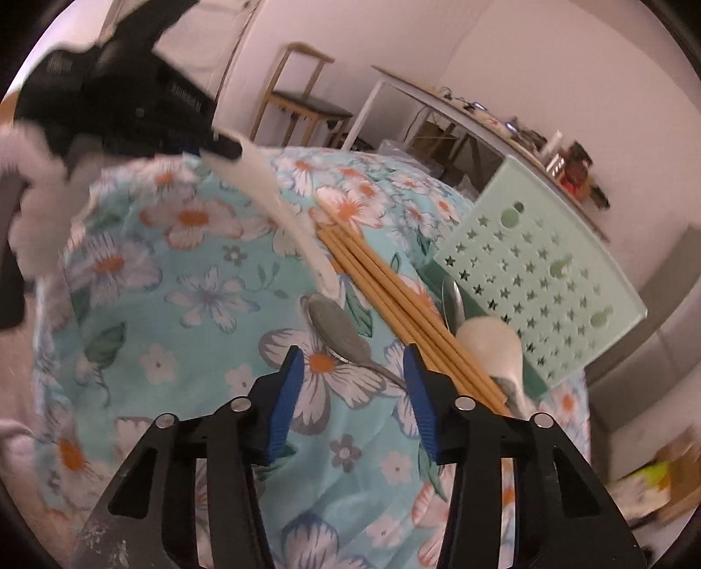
Prompt: At what distance from the camera does the white spoon seen at (493, 346) appear (centimetres)? Just the number.
Response: 18.9

Prompt: From the camera, how far is the chopsticks seen at (394, 298) (centimetres)? Just the number.
Response: 19.1

Prompt: which one closer to camera, the white utensil seen at (281, 206) or the flowered tablecloth seen at (184, 280)?
Response: flowered tablecloth

Prompt: What is the distance between the camera and the spot at (525, 299) (centimetres)? Just the number.
Response: 19.4

Prompt: what is distance of the green basket seen at (539, 272) to the camera
Give it in centimetres. Just the number.
Response: 18.0

